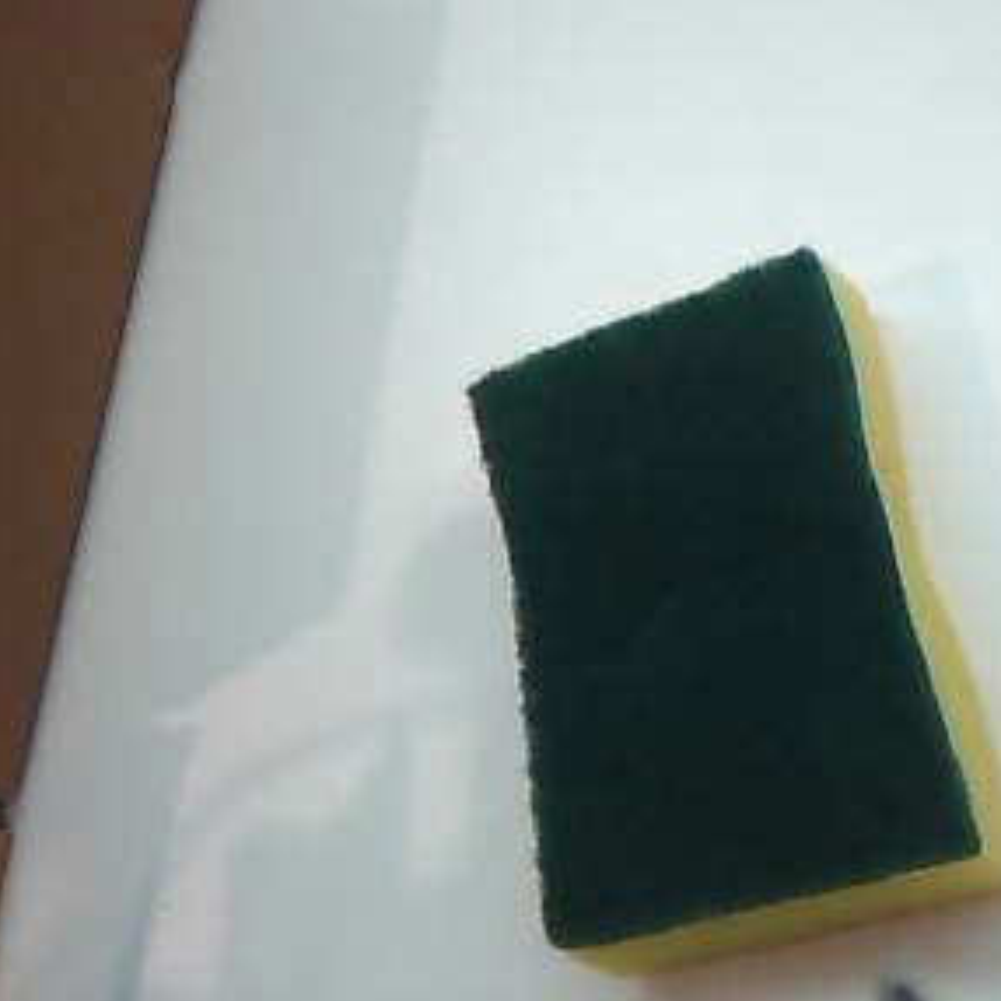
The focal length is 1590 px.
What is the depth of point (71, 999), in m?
0.32
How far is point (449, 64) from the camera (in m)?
0.36
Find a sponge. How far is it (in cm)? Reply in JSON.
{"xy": [764, 768], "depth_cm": 24.1}
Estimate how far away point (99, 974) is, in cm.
32.2
